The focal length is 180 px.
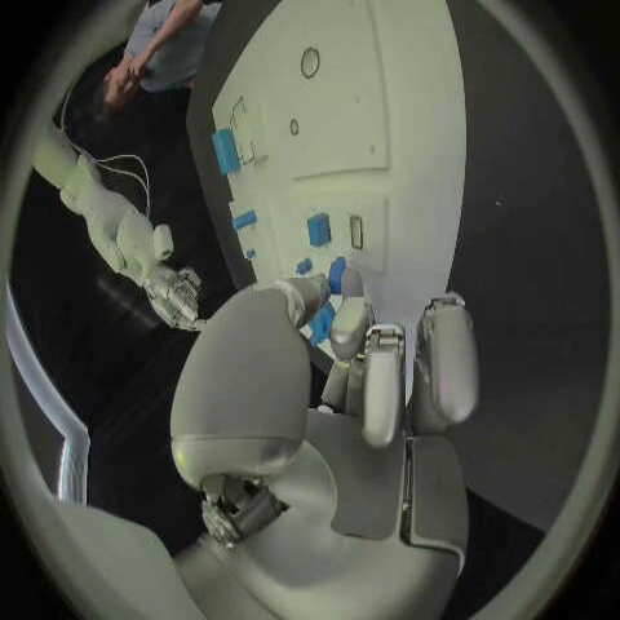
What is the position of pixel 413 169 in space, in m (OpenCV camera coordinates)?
(0.068, -0.076, 0.093)

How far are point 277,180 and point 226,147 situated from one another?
0.112 metres

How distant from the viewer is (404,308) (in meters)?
0.147

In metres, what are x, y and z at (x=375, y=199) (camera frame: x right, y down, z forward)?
(0.048, -0.069, 0.122)

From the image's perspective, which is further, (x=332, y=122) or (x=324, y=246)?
(x=324, y=246)

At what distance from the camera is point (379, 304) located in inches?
6.57

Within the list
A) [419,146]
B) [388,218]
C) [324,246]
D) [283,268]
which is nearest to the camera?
[419,146]

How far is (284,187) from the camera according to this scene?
186mm

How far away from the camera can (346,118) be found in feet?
0.329

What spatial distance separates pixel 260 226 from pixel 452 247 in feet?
0.850

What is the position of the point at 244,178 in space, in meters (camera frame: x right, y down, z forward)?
(-0.109, -0.168, 0.240)

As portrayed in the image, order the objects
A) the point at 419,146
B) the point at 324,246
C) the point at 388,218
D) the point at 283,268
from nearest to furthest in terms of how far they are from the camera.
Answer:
the point at 419,146 → the point at 388,218 → the point at 324,246 → the point at 283,268

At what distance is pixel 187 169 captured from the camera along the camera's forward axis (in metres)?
0.411

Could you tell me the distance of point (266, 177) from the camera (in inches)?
7.89

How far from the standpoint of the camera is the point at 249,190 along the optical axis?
9.51 inches

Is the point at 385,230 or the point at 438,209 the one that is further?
the point at 385,230

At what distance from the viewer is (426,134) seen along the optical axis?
7.6 cm

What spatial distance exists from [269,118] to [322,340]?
242mm

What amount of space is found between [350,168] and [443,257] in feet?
0.289

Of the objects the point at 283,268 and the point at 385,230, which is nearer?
the point at 385,230

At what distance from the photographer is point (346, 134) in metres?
0.107

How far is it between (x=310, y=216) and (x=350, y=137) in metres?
0.082

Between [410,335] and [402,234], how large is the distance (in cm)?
7.7
